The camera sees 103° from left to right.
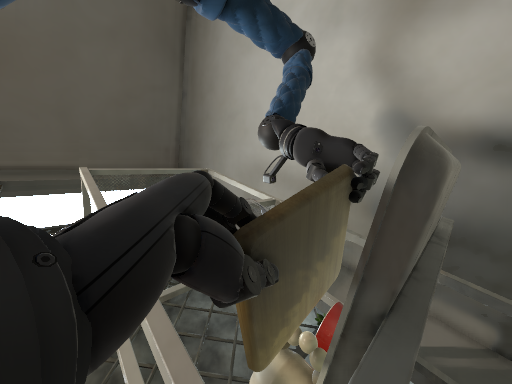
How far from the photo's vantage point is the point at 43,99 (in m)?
1.228

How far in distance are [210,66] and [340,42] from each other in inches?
37.35

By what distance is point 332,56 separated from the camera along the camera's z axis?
811mm

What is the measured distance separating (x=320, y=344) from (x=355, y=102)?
0.770 m

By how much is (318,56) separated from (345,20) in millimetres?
138

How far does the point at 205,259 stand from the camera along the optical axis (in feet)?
0.277

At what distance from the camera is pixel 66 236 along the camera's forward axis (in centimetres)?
6.0

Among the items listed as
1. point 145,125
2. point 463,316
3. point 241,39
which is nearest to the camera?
point 463,316

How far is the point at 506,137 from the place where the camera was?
0.515m

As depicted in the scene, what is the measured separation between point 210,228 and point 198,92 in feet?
5.623

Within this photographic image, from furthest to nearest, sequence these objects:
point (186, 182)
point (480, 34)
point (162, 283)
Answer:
point (480, 34)
point (186, 182)
point (162, 283)

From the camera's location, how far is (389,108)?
27.10 inches

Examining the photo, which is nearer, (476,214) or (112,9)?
(476,214)

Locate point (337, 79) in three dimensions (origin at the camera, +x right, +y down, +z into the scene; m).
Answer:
(0.321, -0.443, 0.804)

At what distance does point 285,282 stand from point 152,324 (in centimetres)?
15.0

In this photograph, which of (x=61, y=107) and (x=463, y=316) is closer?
(x=463, y=316)

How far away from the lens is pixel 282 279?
0.199m

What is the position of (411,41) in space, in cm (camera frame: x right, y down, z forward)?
(48.2, -46.7, 63.4)

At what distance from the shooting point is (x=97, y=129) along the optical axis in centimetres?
144.2

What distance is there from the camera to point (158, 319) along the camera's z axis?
22.6cm

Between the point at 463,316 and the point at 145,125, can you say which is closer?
the point at 463,316

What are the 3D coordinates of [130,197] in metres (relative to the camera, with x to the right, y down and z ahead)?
(-0.052, 0.002, 0.085)

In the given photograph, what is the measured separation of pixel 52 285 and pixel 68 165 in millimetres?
1846
